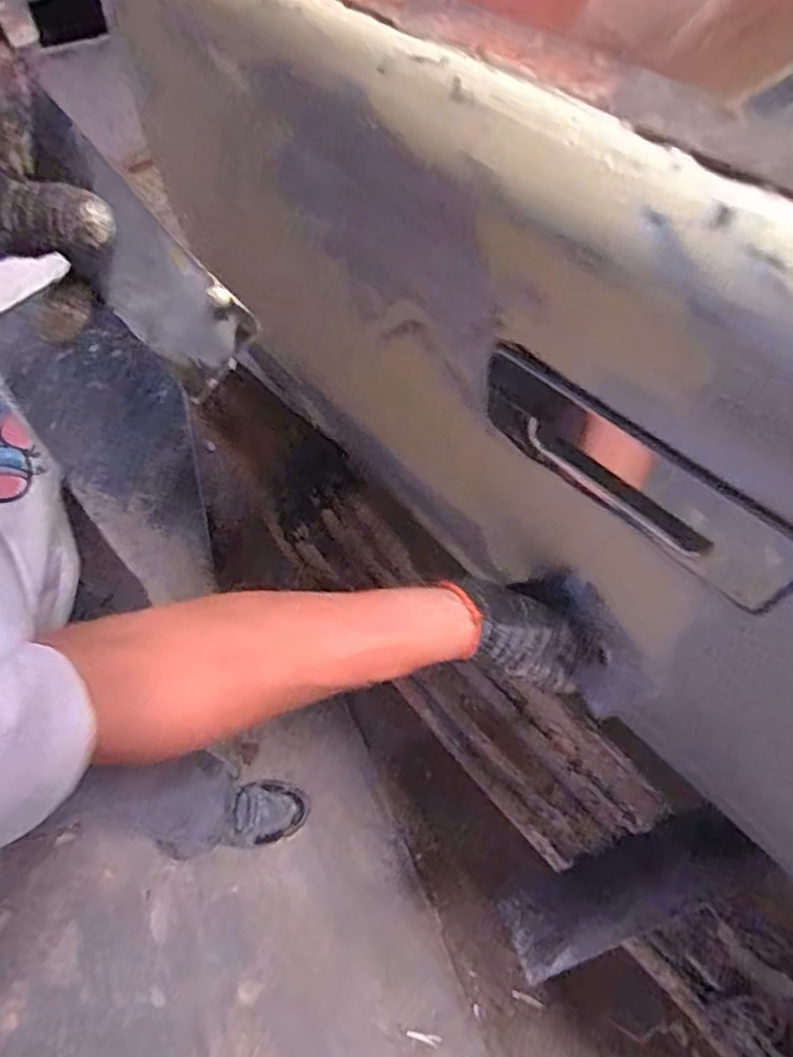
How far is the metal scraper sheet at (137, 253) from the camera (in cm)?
28.8
